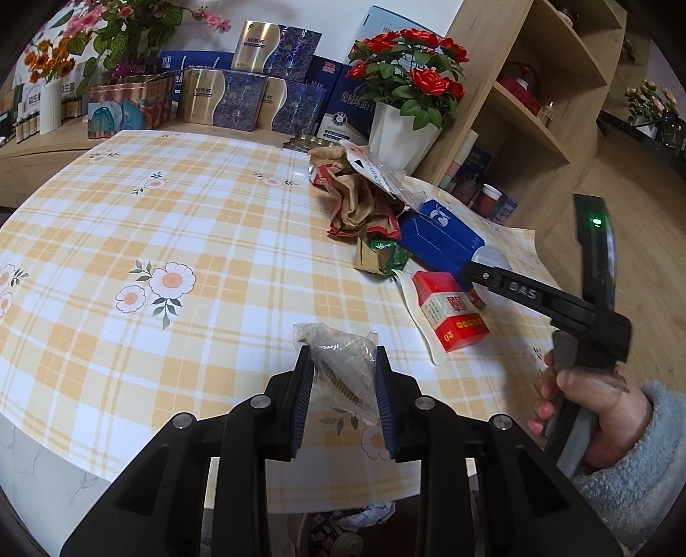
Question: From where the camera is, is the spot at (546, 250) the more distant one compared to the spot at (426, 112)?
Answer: Yes.

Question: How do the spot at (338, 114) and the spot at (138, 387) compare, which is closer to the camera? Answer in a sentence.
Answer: The closer one is the spot at (138, 387).

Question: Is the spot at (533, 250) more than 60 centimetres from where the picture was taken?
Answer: Yes.

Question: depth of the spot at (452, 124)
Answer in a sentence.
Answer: It's about 53.0 centimetres away.

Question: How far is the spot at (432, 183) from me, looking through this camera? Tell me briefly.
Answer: 60.6 centimetres, roughly.

